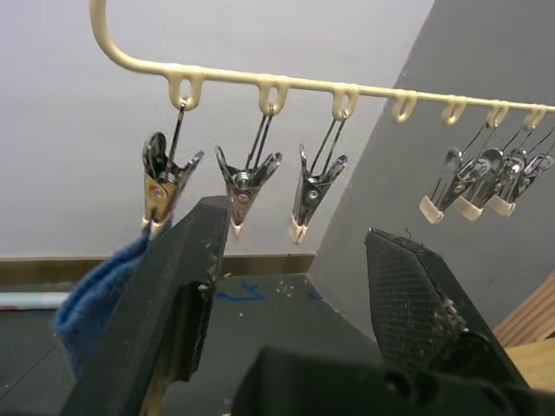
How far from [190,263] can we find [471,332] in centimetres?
5.5

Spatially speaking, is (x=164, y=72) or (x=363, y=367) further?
(x=164, y=72)

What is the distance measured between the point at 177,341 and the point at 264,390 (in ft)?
0.083

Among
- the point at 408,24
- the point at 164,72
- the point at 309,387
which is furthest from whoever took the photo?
the point at 408,24

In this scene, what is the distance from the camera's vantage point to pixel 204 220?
8.0 cm

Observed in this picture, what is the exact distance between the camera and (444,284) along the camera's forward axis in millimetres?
73

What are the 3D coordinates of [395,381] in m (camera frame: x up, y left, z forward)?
(-0.025, -0.017, 0.048)

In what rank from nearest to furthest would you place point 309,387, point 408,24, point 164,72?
1. point 309,387
2. point 164,72
3. point 408,24

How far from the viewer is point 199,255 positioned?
0.069m

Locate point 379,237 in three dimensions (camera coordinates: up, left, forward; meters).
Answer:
(-0.008, -0.030, 0.099)

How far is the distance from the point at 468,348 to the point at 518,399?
0.013 metres

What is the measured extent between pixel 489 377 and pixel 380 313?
2.9 centimetres

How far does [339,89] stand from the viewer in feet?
0.598

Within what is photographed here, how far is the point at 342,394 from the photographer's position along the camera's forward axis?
46 mm

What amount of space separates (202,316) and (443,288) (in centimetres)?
5.0

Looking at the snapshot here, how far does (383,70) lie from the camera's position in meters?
0.793

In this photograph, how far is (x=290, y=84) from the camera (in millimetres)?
173

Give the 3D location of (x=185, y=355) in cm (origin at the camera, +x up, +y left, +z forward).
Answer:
(-2.9, 1.8, 6.7)

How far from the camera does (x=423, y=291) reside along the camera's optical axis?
7.3 cm

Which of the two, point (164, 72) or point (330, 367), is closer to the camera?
point (330, 367)

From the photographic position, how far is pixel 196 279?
0.208 feet

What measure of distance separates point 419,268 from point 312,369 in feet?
0.138

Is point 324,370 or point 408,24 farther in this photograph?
point 408,24
